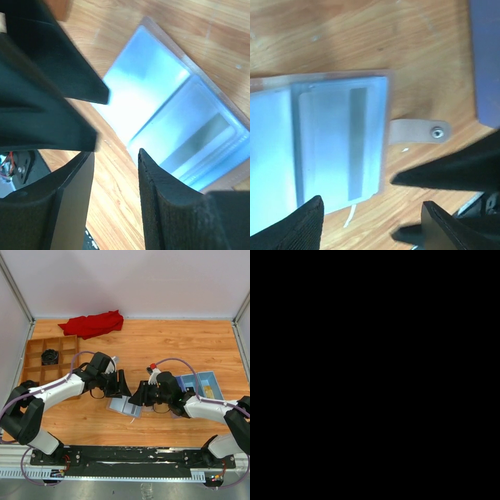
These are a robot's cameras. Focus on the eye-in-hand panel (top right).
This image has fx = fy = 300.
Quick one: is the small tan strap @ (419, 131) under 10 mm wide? No.
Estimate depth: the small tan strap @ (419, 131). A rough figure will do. Depth: 27 cm.
